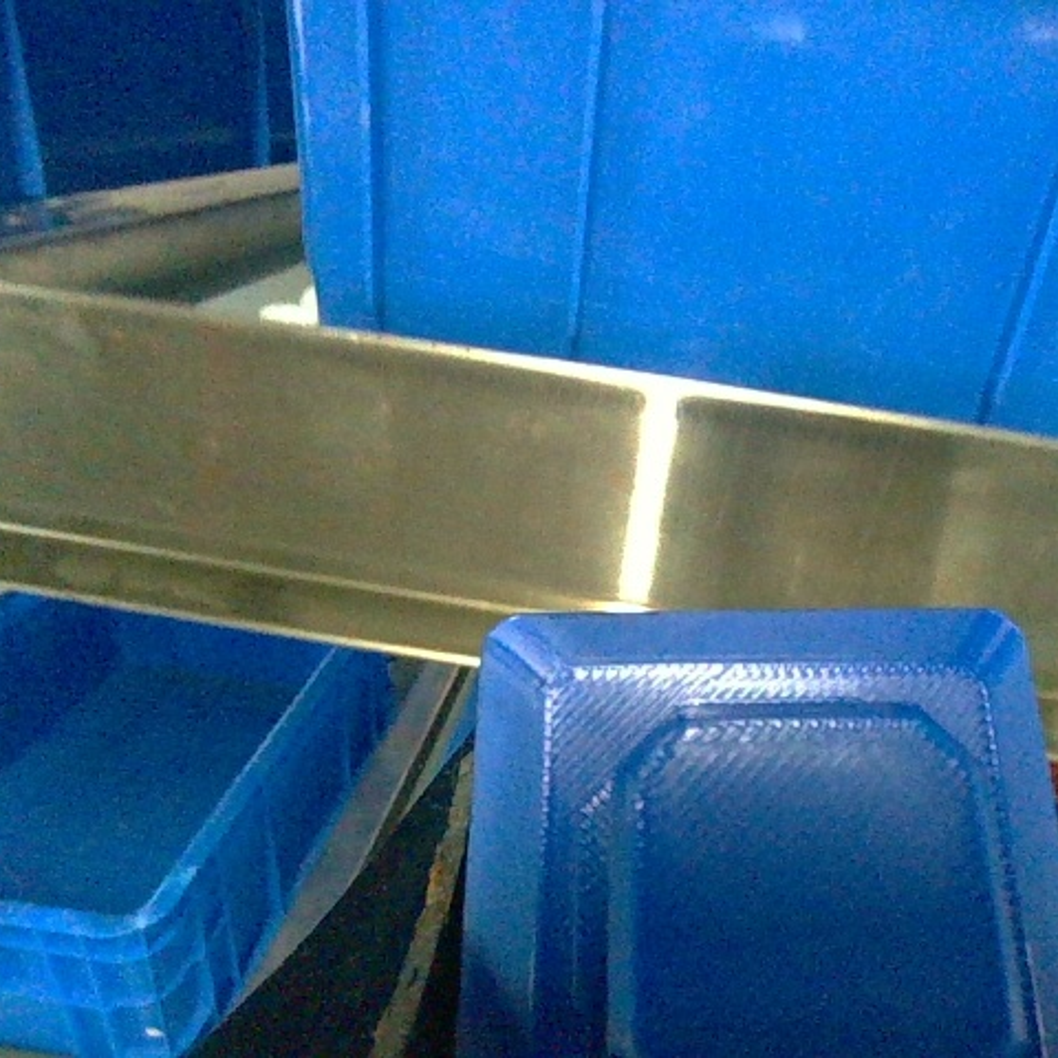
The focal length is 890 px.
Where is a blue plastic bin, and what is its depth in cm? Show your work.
Pixel: (765, 832)
Edges: (472, 834), (1056, 834)
Span in the image = 1056 − 472 = 584 px
Actual span ≈ 4.4 cm
Distance from the camera = focal length × actual span / span in the image = 890 × 4.4 / 584 = 6.7 cm
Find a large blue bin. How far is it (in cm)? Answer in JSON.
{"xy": [1026, 214], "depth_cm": 26.3}
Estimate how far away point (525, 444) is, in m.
0.243
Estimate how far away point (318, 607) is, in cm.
27.5
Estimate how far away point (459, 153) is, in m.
0.258
